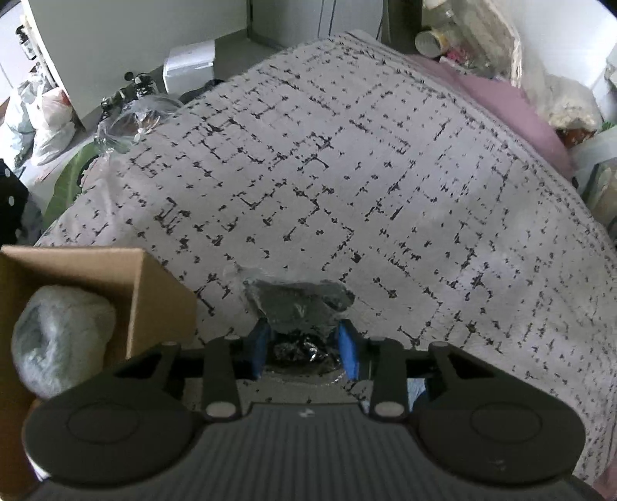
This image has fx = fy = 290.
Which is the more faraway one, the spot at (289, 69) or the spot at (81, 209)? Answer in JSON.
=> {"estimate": "spot at (289, 69)"}
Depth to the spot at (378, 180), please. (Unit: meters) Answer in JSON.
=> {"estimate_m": 0.266}
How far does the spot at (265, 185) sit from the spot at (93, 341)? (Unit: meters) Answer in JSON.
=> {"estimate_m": 0.195}
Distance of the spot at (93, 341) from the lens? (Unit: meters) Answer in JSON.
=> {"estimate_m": 0.149}
